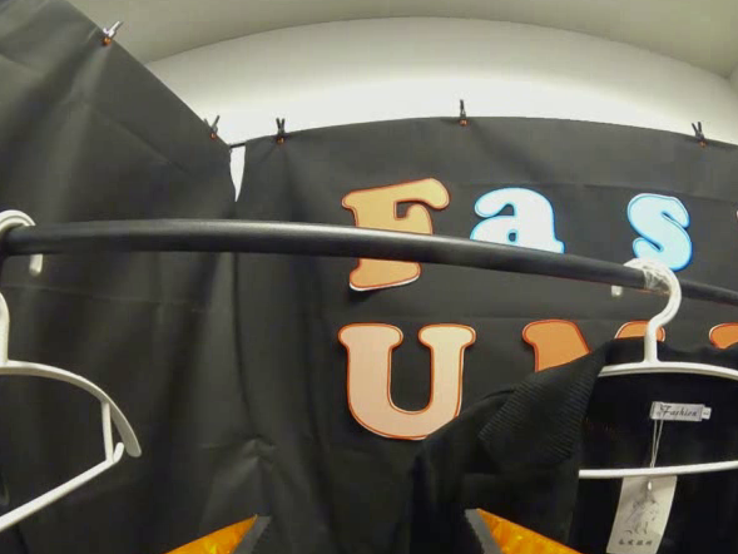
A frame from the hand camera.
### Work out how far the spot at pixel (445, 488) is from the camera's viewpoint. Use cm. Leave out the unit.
28.8

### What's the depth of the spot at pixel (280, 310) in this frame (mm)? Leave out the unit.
1022

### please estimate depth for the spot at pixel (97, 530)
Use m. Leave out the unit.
0.417

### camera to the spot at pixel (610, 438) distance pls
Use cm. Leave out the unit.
25.6

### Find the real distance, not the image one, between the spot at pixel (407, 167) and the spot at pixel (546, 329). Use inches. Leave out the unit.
24.8

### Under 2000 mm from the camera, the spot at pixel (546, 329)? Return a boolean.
true

